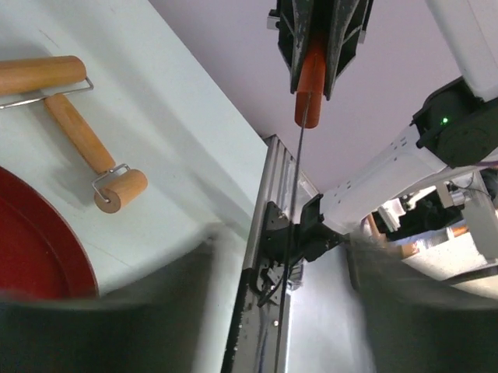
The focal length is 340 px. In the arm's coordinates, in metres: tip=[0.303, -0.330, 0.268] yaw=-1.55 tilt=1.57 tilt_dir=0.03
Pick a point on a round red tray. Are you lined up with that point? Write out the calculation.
Round red tray: pixel (30, 262)
Spot straight below the gripper: (12, 333)
Gap right in the picture ≈ -0.014 m (measured parallel to the ground, though from here the point appears right of the landing spot)
Gap up in the picture ≈ 0.055 m
Picture right, in the arm's axes = (cos(yaw), sin(yaw)) = (cos(-1.55), sin(-1.55)) = (0.021, -1.000)
Picture up, in the arm's axes = (-sin(yaw), cos(yaw)) = (1.000, 0.021)
Move = gap right · picture right + gap up · picture up = -0.014 · (0.021, -1.000) + 0.055 · (1.000, 0.021) = (0.055, 0.015) m
New position = tip + move = (0.303, -0.330) + (0.055, 0.015) = (0.358, -0.315) m
Length of the move = √(0.055² + 0.015²) = 0.057 m
Lined up (within 0.02 m)? 0.057 ≥ 0.02, so no
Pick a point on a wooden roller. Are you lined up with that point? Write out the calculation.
Wooden roller: pixel (15, 77)
Spot straight below the gripper: (12, 333)
Gap right in the picture ≈ -0.108 m
Gap up in the picture ≈ 0.195 m
Picture right, in the arm's axes = (cos(yaw), sin(yaw)) = (cos(-1.55), sin(-1.55)) = (0.021, -1.000)
Picture up, in the arm's axes = (-sin(yaw), cos(yaw)) = (1.000, 0.021)
Move = gap right · picture right + gap up · picture up = -0.108 · (0.021, -1.000) + 0.195 · (1.000, 0.021) = (0.193, 0.112) m
New position = tip + move = (0.303, -0.330) + (0.193, 0.112) = (0.496, -0.218) m
Length of the move = √(0.193² + 0.112²) = 0.223 m
Lined up (within 0.02 m)? 0.223 ≥ 0.02, so no
